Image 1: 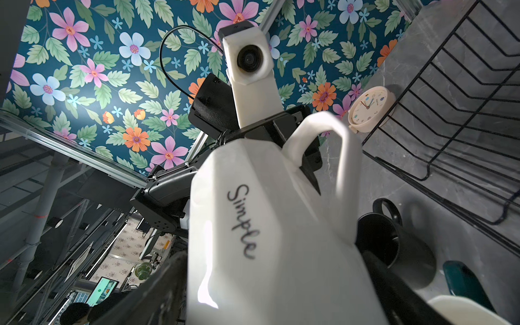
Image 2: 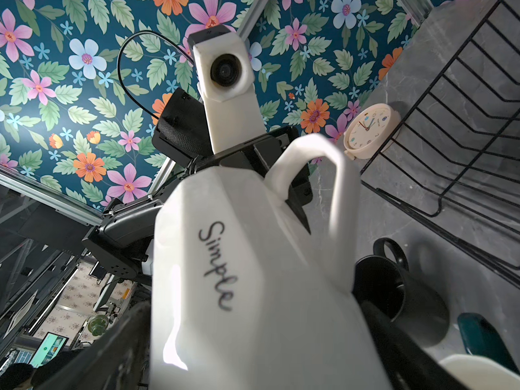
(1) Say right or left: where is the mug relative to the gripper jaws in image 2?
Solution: right
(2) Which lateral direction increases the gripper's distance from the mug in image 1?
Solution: left
